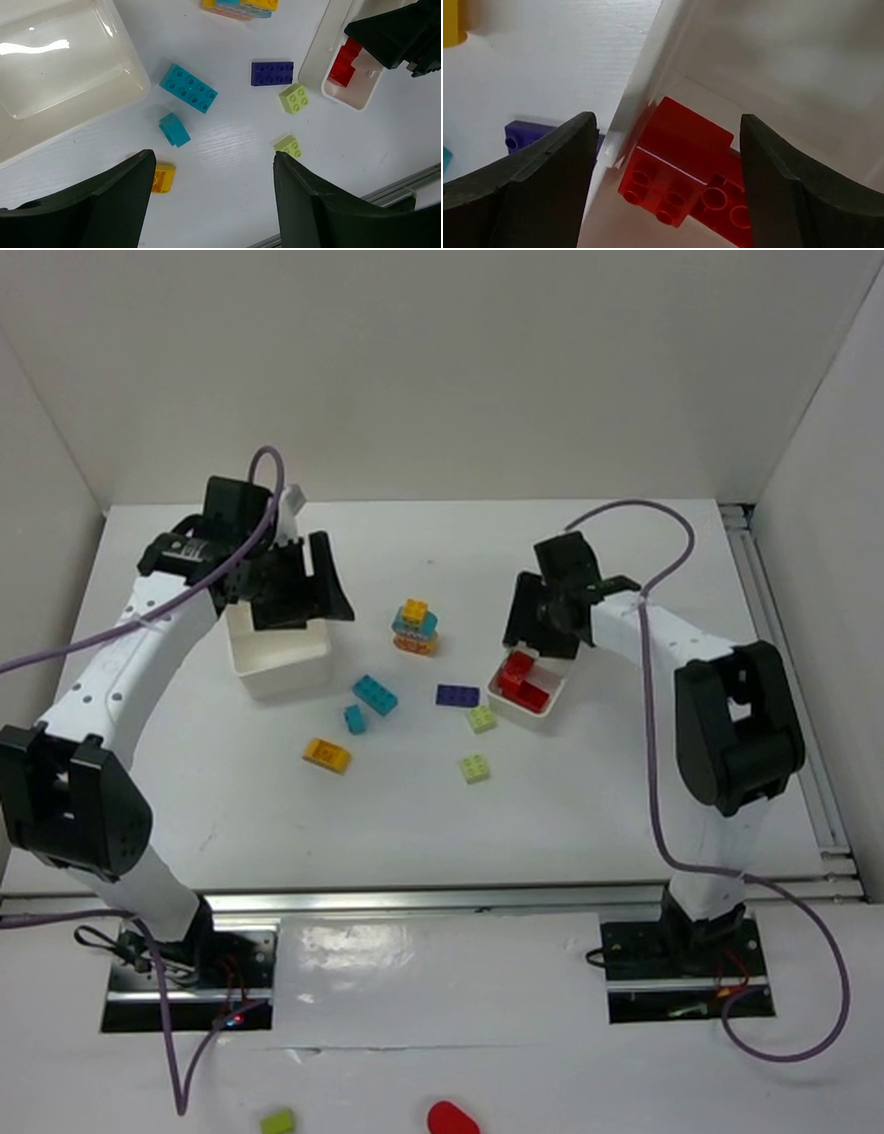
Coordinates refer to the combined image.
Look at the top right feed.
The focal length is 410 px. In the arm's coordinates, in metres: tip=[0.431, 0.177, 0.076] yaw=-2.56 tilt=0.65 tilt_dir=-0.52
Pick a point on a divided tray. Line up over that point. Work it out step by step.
Divided tray: pixel (684, 10)
Going straight down, the gripper lands at: (678, 109)
Error right in the picture ≈ 0.007 m
Error up in the picture ≈ 0.041 m
Picture right, in the arm's axes = (cos(yaw), sin(yaw)) = (cos(-2.56), sin(-2.56)) = (-0.836, -0.549)
Picture up, in the arm's axes = (-sin(yaw), cos(yaw)) = (0.549, -0.836)
Move = error right · picture right + error up · picture up = 0.007 · (-0.836, -0.549) + 0.041 · (0.549, -0.836) = (0.017, -0.038) m
Target = tip + move = (0.431, 0.177) + (0.017, -0.038) = (0.448, 0.139) m
Distance to move = √(0.017² + (-0.038)²) = 0.042 m
Lined up before moving (within 0.02 m)? 0.042 ≥ 0.02, so no
